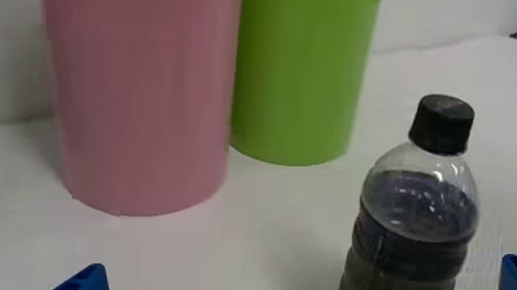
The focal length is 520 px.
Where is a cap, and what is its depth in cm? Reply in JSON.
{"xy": [443, 121], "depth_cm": 26.6}
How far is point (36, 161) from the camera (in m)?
0.495
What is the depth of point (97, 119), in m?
0.400
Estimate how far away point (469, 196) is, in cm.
28.7
